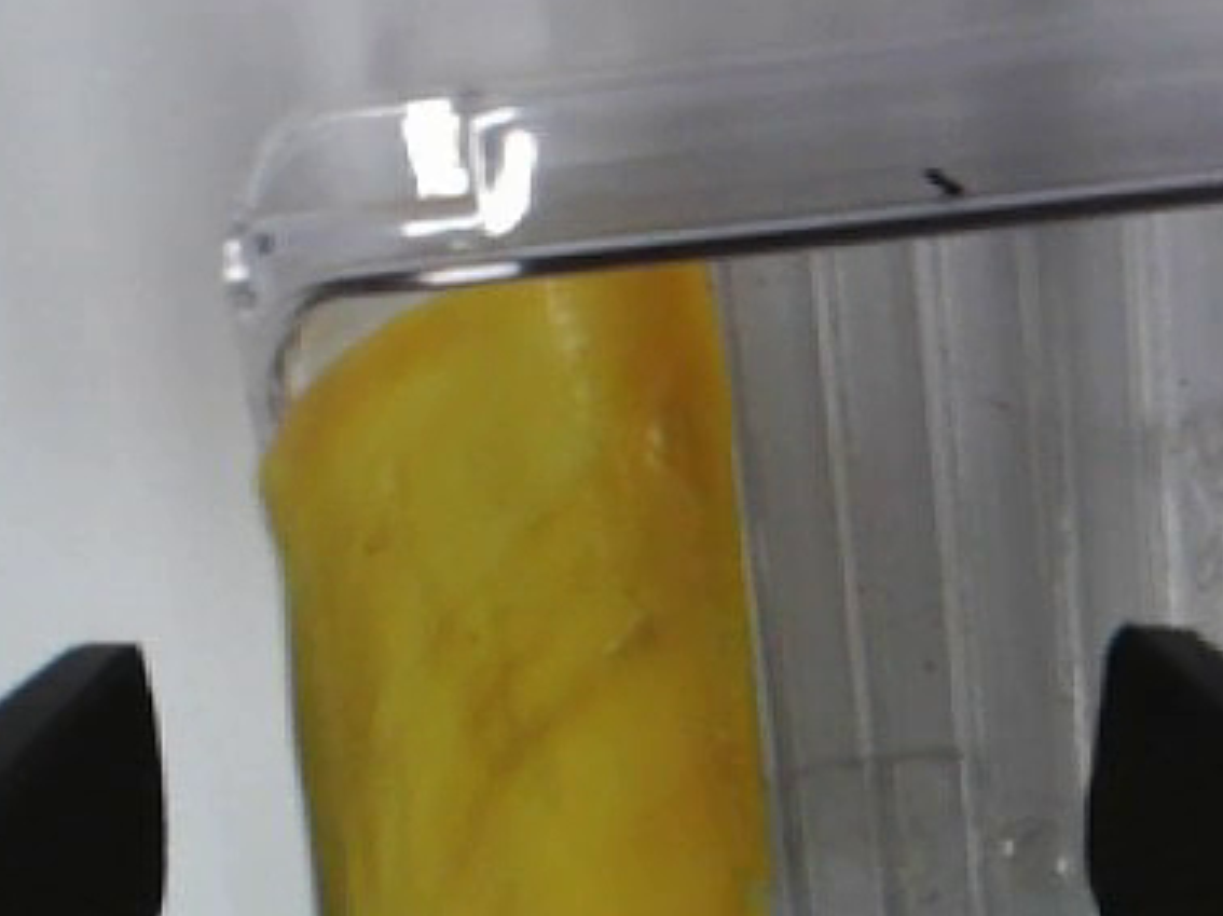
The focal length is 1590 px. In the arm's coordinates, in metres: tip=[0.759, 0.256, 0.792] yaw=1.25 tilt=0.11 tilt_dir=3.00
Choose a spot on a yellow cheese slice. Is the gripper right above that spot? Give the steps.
Yellow cheese slice: at (503, 490)
Going straight down, the gripper lands at: (621, 515)
Gap right in the image ~ -0.011 m
Gap up in the image ~ 0.006 m
Image right, in the arm's axes = (cos(yaw), sin(yaw)) = (cos(1.25), sin(1.25)) = (0.315, 0.949)
Image up, in the arm's axes = (-sin(yaw), cos(yaw)) = (-0.949, 0.315)
Move = gap right * image right + gap up * image up = -0.011 * (0.315, 0.949) + 0.006 * (-0.949, 0.315) = (-0.009, -0.009) m
Goal = tip + move = (0.759, 0.256) + (-0.009, -0.009) = (0.750, 0.247) m
Distance to move = sqrt((-0.009)**2 + (-0.009)**2) = 0.013 m
Lined up (within 0.02 m)? 0.013 < 0.02, so yes
